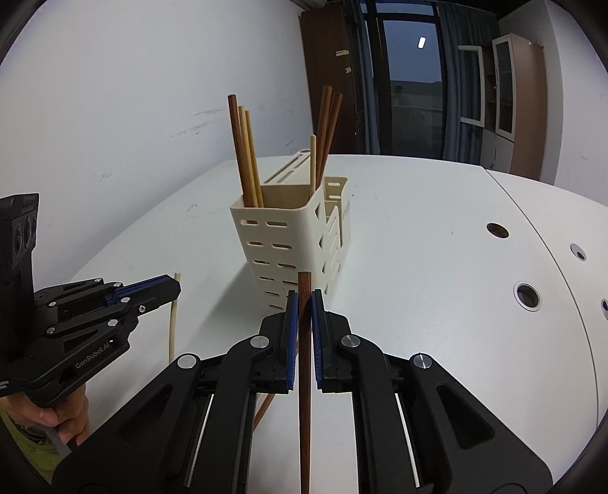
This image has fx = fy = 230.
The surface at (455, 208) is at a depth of 509 millimeters.
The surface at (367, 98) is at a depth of 2481 millimeters.
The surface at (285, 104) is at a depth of 1567 millimeters.
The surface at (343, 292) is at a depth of 348 millimeters.
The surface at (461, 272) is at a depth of 345 millimeters.
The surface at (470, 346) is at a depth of 233 millimeters.
